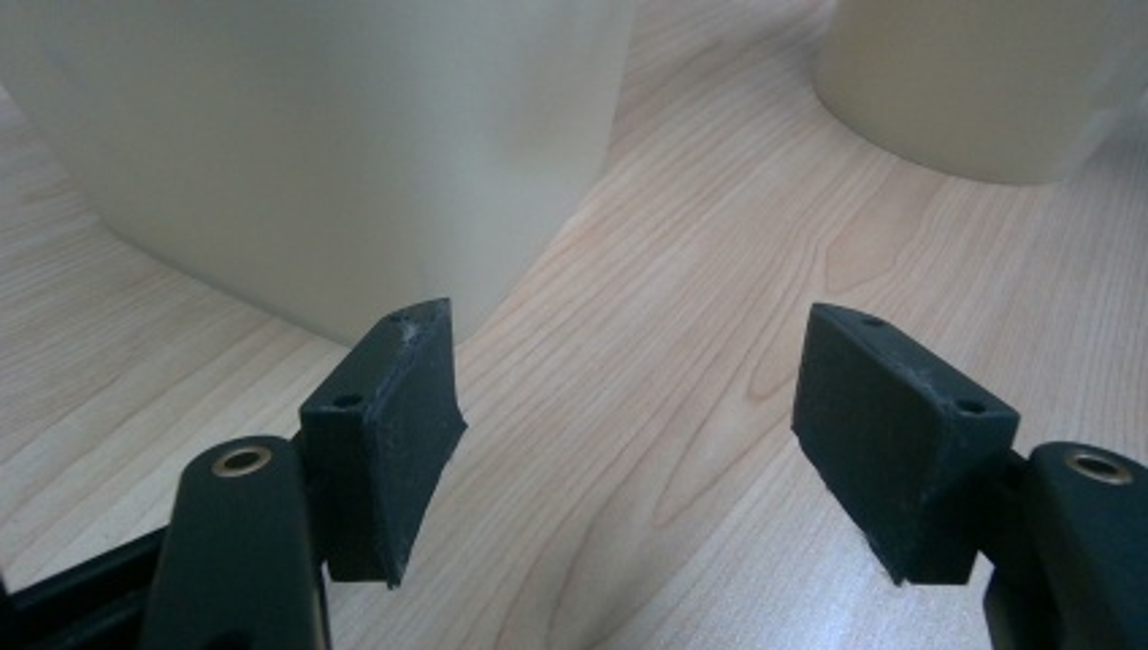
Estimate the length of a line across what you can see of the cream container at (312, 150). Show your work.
Real size ≈ 16.2 cm
Opposite edges: (69, 171), (599, 171)
Size in pixels = 599 − 69 = 530 px
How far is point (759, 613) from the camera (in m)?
0.132
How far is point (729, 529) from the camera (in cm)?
14.4
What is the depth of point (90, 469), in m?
0.139
